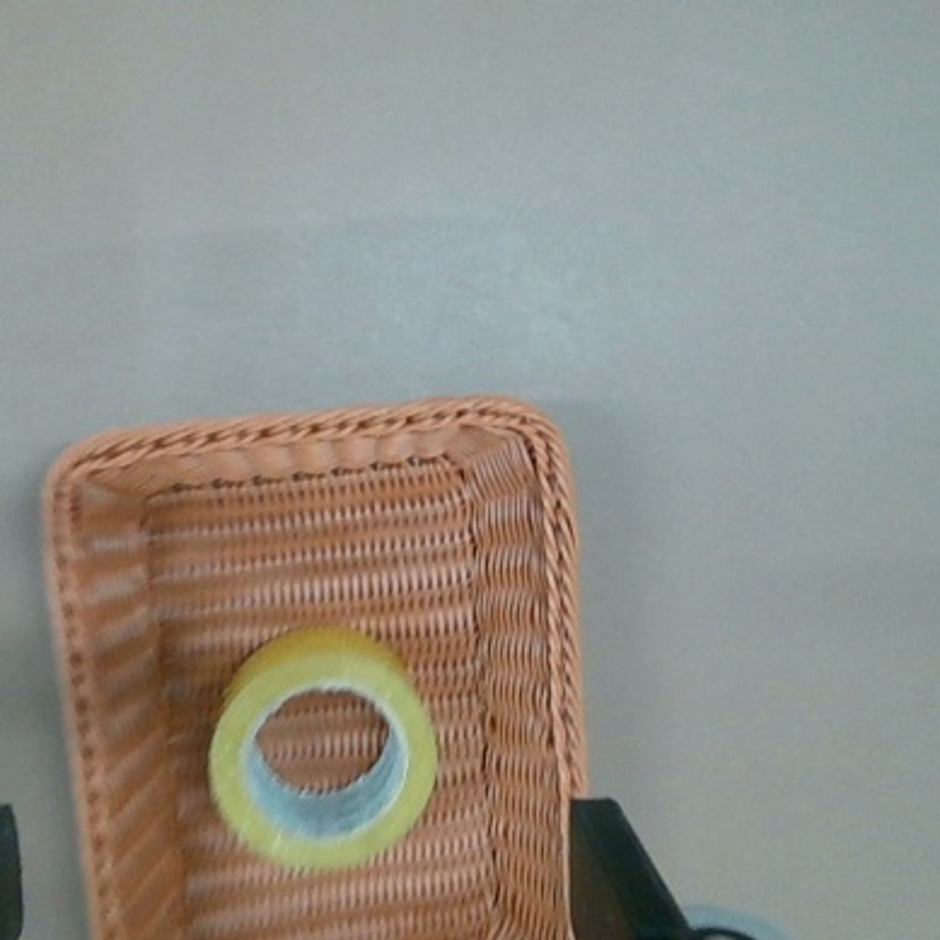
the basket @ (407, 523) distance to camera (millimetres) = 495
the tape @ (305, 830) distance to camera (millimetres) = 472
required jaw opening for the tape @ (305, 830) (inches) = 4
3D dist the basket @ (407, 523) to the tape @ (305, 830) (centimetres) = 16
